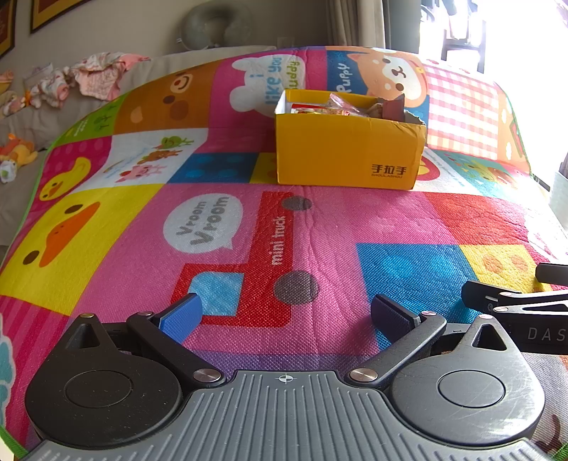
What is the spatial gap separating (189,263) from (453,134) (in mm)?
526

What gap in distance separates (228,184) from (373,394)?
261 millimetres

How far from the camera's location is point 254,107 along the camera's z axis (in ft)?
1.359

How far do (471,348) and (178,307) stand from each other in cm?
11.7

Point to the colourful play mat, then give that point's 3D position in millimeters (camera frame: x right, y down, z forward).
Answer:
(219, 220), at (-58, -12, 226)

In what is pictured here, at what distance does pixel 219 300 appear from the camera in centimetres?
15.7

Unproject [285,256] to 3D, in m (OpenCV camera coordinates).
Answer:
(0.000, 0.016, 0.191)

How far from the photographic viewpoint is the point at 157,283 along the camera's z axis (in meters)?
0.164

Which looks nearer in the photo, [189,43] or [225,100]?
[225,100]

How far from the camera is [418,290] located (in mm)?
163

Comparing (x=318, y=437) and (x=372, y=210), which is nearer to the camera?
(x=318, y=437)

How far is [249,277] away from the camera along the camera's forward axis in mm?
174

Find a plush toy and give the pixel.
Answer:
(17, 148)

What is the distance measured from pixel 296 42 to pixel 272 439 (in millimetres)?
1367

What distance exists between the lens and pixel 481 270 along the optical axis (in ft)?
0.574

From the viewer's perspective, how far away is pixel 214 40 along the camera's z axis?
3.019ft

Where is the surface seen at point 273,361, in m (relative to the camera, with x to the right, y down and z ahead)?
(-0.006, 0.066, 0.125)

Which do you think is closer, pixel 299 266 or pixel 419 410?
pixel 419 410

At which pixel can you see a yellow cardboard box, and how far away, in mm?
(350,150), 252 mm

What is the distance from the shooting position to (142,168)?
330 millimetres
